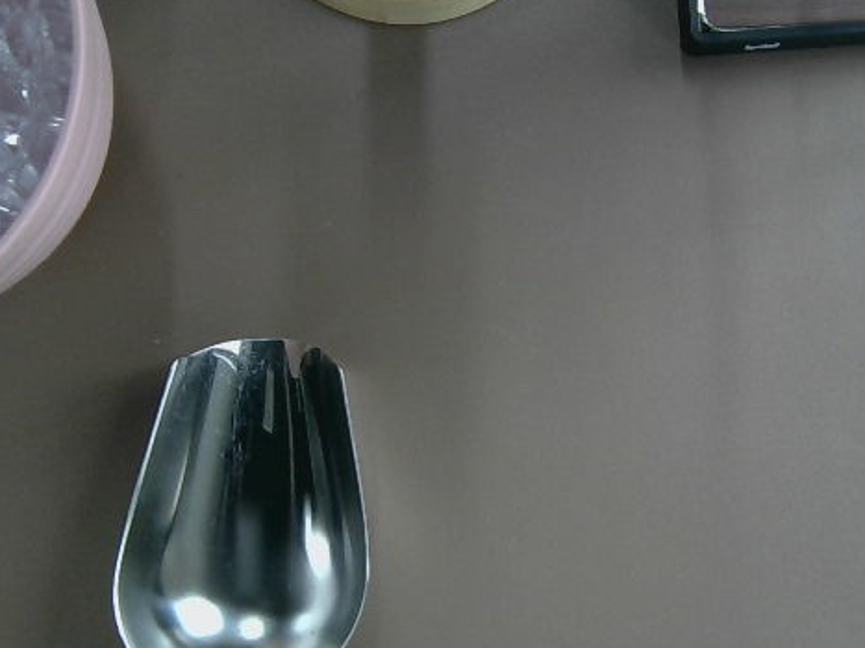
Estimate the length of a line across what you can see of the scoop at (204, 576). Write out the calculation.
Real span ≈ 9.7 cm
Endpoints: (117, 557), (361, 611)
Span in the image = √((361 − 117)² + (611 − 557)²) = 250 px
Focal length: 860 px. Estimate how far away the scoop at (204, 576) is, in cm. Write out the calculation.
Distance from the camera = focal length × real span / span in the image = 860 × 9.7 / 250 = 33.4 cm
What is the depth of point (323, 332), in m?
0.375
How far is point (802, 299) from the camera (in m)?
0.389
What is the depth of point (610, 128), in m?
0.385
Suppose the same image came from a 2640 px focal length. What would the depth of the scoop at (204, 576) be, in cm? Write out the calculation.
Distance from the camera = focal length × real span / span in the image = 2640 × 9.7 / 250 = 102.4 cm
